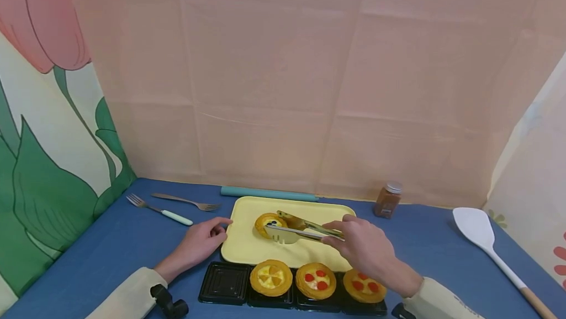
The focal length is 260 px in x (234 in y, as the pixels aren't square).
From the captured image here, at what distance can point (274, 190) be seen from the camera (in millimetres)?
738

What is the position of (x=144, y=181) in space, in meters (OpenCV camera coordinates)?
(-0.385, 0.067, 0.726)

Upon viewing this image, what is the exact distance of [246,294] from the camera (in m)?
0.456

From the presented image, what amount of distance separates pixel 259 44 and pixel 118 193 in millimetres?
519

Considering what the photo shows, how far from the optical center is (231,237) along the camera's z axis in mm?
566

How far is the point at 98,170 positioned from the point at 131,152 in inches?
4.94

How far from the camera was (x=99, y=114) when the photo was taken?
0.583m

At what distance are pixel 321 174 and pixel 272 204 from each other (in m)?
0.162

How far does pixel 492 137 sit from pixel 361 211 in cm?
38.5

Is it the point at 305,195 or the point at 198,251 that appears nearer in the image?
the point at 198,251

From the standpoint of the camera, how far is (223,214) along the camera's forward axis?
0.630 m

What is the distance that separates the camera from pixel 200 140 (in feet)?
2.145

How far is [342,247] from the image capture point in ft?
1.435

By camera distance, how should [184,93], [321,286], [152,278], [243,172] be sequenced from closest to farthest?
1. [152,278]
2. [321,286]
3. [184,93]
4. [243,172]

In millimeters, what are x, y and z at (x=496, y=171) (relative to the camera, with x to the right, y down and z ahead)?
(616, 38, 754)

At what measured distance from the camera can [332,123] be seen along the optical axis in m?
0.633

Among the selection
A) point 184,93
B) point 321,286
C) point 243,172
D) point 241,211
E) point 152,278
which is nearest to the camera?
point 152,278

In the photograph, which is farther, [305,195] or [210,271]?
[305,195]

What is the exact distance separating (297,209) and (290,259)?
158 mm

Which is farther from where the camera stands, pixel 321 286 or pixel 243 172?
pixel 243 172

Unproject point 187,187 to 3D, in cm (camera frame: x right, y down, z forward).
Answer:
(-26.2, 8.6, 72.1)

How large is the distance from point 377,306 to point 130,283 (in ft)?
1.381

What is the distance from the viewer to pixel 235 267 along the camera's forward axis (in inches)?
19.69
